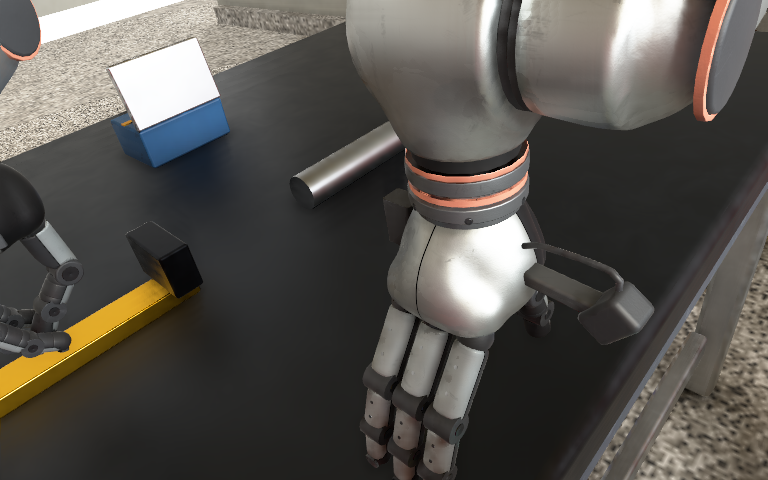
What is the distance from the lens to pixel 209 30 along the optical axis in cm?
516.9

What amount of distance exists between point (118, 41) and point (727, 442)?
5.799m

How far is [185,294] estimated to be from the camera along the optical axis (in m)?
0.526

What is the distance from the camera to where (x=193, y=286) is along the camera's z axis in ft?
1.736

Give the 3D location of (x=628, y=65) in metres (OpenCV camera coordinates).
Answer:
(0.075, -0.054, 0.167)

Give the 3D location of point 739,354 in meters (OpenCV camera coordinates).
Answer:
(0.930, 0.300, 1.424)

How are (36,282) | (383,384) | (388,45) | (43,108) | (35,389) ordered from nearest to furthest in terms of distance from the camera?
(388,45)
(383,384)
(35,389)
(36,282)
(43,108)

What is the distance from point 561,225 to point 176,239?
0.385 m

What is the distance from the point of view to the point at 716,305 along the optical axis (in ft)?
3.868

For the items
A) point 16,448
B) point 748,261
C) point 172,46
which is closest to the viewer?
point 16,448

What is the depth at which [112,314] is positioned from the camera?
518 millimetres

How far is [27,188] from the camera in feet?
1.292

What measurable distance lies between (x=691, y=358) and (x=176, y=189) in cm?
108.5

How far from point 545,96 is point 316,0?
15.362 ft

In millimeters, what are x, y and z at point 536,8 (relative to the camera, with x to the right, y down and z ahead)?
(49, -74, 173)

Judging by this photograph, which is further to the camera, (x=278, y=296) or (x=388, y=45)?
(x=278, y=296)

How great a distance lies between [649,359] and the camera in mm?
461

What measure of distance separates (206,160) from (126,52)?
15.900 ft

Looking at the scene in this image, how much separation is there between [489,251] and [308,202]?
418 mm

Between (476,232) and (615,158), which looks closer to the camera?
(476,232)

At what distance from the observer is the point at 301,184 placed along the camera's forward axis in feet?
2.098

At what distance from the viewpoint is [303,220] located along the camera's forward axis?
0.642 meters

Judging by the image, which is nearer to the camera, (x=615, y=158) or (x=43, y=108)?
(x=615, y=158)
